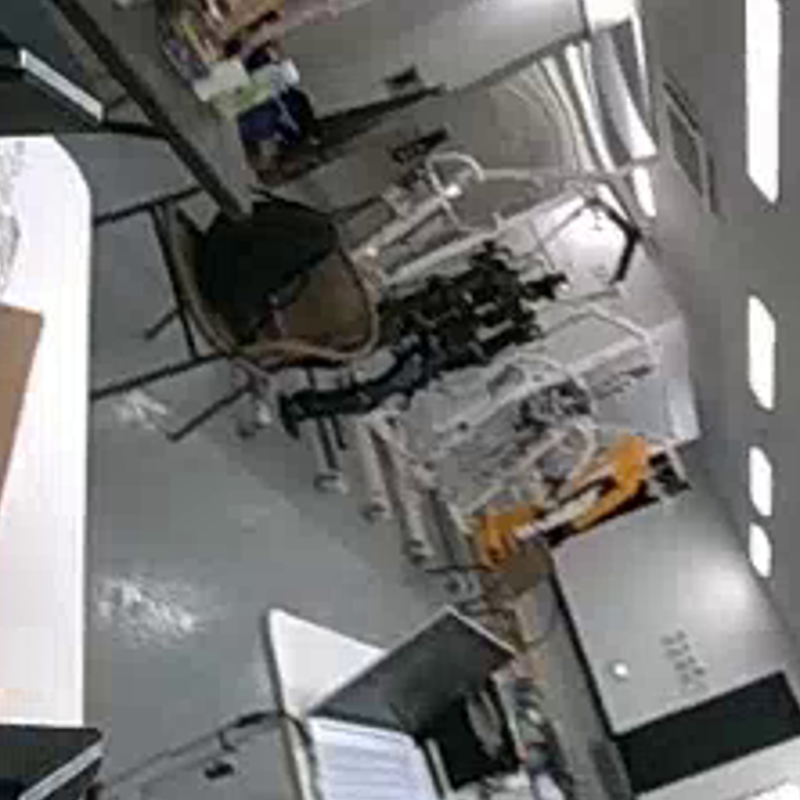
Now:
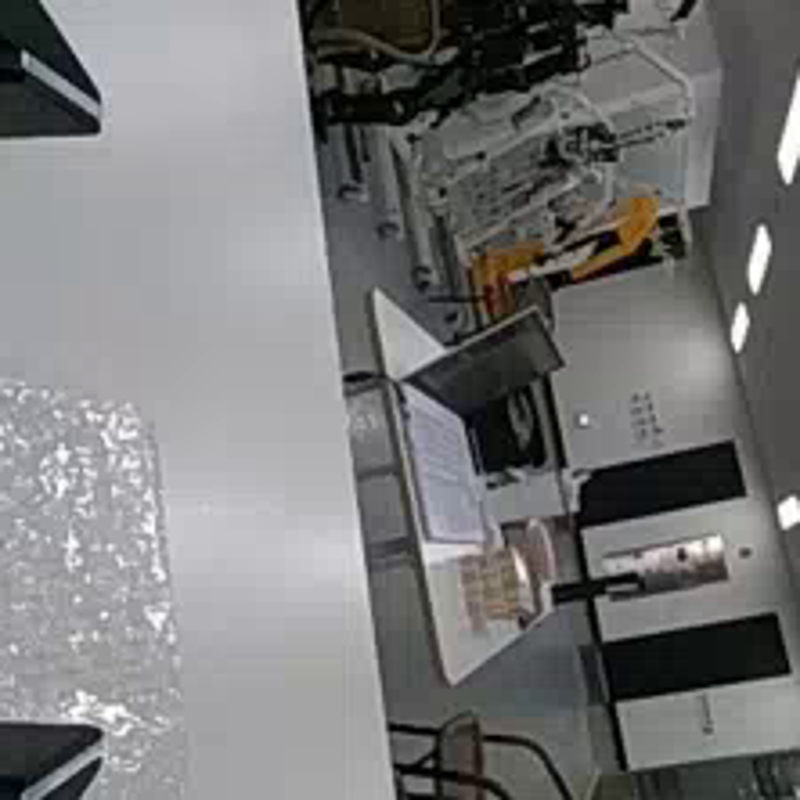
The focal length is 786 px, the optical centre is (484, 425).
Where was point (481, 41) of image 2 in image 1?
[435, 327]
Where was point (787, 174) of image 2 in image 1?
[766, 401]
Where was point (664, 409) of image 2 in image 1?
[702, 647]
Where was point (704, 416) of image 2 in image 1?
[746, 649]
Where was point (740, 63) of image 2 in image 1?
[697, 307]
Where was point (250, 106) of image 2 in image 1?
out of view
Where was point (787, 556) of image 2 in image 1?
out of view
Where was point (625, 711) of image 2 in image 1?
out of view
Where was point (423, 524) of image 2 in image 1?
out of view
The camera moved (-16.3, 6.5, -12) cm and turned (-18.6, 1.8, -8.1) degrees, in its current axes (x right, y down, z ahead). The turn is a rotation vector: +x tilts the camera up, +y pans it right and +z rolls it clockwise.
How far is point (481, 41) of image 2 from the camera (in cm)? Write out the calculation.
In image 1: (435, 327)
Lens distortion: small
With the camera's turn undone = (435, 327) rotated by (18.6, -1.8, 8.1) degrees = (439, 38)
Disparity in x = 439 - 481 = -42 px
Pixels from centre = 439 - 484 = -45 px
Depth = (focal length * move right - pixels from centre * move ahead) / disparity = (786 * (-16.3) - (-45) * (-12)) / (-42) = (-12811.8 - 540) / (-42) = -13351.8 / (-42) = 317.9 cm
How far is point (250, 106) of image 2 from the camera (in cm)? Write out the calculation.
In image 1: out of view, so can't triangulate
Depth by eye ≈ 56.9 cm
